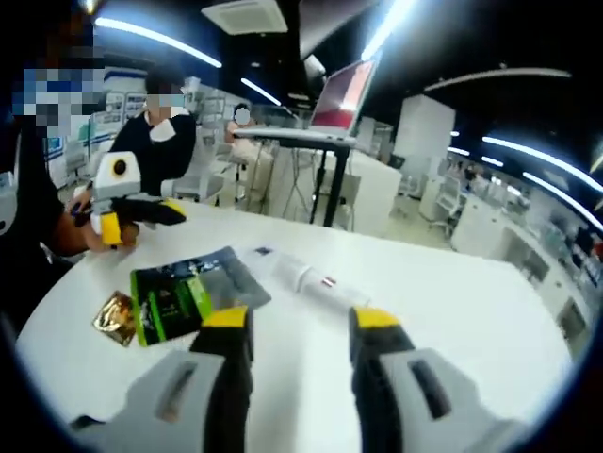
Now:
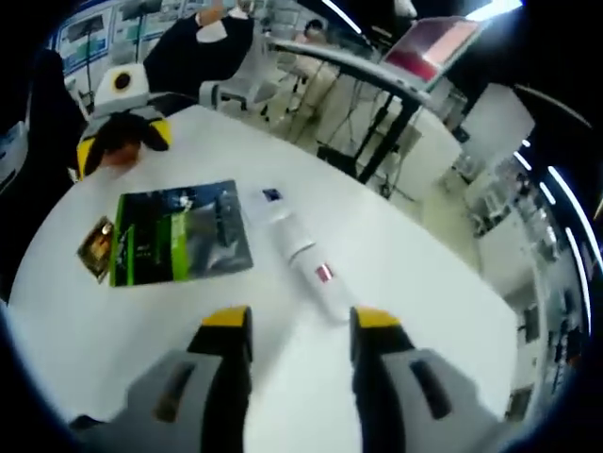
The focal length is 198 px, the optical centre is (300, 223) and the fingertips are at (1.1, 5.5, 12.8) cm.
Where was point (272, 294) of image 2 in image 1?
[293, 320]
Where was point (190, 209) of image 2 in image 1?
[201, 273]
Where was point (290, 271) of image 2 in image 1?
[302, 295]
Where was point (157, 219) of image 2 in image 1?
[174, 285]
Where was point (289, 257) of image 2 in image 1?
[297, 283]
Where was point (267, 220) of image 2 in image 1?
[268, 267]
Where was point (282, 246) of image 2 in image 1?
[288, 281]
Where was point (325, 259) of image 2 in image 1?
[326, 275]
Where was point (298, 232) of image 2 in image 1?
[297, 265]
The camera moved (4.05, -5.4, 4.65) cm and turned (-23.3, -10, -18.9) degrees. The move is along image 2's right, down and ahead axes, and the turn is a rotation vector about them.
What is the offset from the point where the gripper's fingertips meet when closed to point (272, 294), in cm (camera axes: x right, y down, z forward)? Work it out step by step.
In image 1: (293, 320)
Lens distortion: small
With the camera's turn undone = (293, 320) rotated by (23.3, 10, 18.9) degrees = (311, 233)
Shift in y = 233 - 294 = -61 px
Pixels from centre = 233 - 223 = 10 px
Depth = (focal length * move down - pixels from centre * move ahead) / shift = (198 * (-5.4) - 10 * 4.65) / (-61) = (-1069.2 - 46.5) / (-61) = -1115.7 / (-61) = 18.3 cm
Right of the camera ≈ -2.7 cm
Down from the camera ≈ 7.0 cm
From the fingertips = (right, down, depth) - fingertips = (-2.7, 7.0, 18.3) - (1.1, 5.5, 12.8) = (-3.8, 1.5, 5.5) cm
Would the fingertips close on that exact spot? no
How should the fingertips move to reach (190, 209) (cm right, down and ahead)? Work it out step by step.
In image 1: (201, 273)
Lens distortion: noticeable, but triangulation still works here
With the camera's turn undone = (201, 273) rotated by (23.3, 10, 18.9) degrees = (243, 164)
Shift in x = 243 - 190 = 53 px
Pixels from centre = 243 - 300 = -57 px
Depth = (focal length * move right - pixels from centre * move ahead) / shift = (198 * 4.05 - (-57) * 4.65) / 53 = (801.9 - (-265.05)) / 53 = 1066.95 / 53 = 20.1 cm
Right of the camera ≈ -12.5 cm
Down from the camera ≈ -1.6 cm
From the fingertips = (right, down, depth) - fingertips = (-12.5, -1.6, 20.1) - (1.1, 5.5, 12.8) = (-13.6, -7.1, 7.3) cm
Would the fingertips close on that exact spot? no
